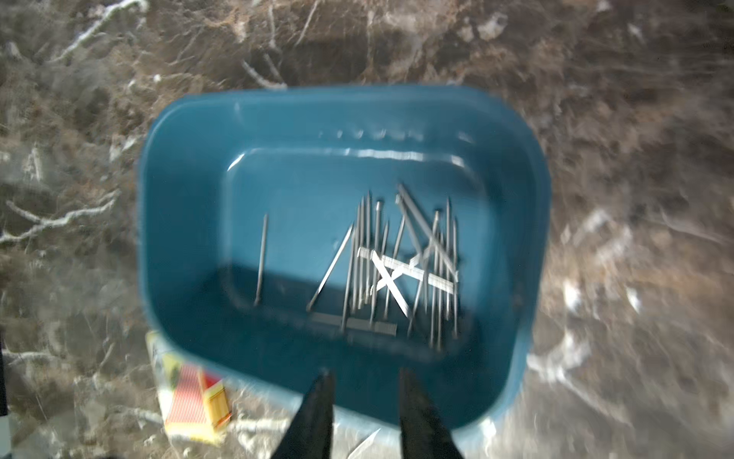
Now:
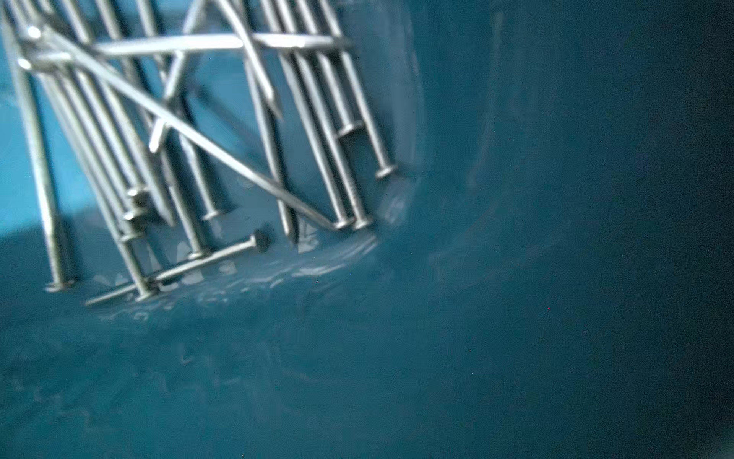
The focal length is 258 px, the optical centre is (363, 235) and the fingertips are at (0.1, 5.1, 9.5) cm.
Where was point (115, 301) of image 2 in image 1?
[327, 325]
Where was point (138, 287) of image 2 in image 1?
[341, 326]
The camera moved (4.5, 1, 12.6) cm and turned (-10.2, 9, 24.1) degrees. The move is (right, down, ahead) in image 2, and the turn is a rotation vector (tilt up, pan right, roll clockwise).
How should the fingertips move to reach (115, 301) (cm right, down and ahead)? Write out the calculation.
In image 1: (327, 325)
Lens distortion: small
Corrected for the turn = (327, 325) rotated by (10.2, -9, -24.1) degrees = (319, 293)
Parallax in x = 319 - 115 = 204 px
Pixels from centre = 319 - 363 = -44 px
Depth = (focal length × move right - pixels from centre × move ahead) / parallax = (258 × 4.5 - (-44) × 12.6) / 204 = (1161 - (-554.4)) / 204 = 1715.4 / 204 = 8.4 cm
Right of the camera ≈ -8.1 cm
Down from the camera ≈ 2.0 cm
From the fingertips = (right, down, depth) - fingertips = (-8.1, 2.0, 8.4) - (0.1, 5.1, 9.5) = (-8.2, -3.1, -1.1) cm
Between the fingers? no
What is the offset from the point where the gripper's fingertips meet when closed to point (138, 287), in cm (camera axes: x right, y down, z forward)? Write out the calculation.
In image 1: (341, 326)
Lens distortion: small
Corrected for the turn = (341, 326) rotated by (10.2, -9, -24.1) degrees = (331, 288)
Parallax in x = 331 - 138 = 193 px
Pixels from centre = 331 - 363 = -32 px
Depth = (focal length × move right - pixels from centre × move ahead) / parallax = (258 × 4.5 - (-32) × 12.6) / 193 = (1161 - (-403.2)) / 193 = 1564.2 / 193 = 8.1 cm
Right of the camera = (x - centre x) × depth / focal length = (138 - 363) × 8.1 / 258 = -7.1 cm
Down from the camera = (y - centre y) × depth / focal length = (287 - 235) × 8.1 / 258 = 1.6 cm
From the fingertips = (right, down, depth) - fingertips = (-7.1, 1.6, 8.1) - (0.1, 5.1, 9.5) = (-7.2, -3.5, -1.4) cm
Between the fingers? no
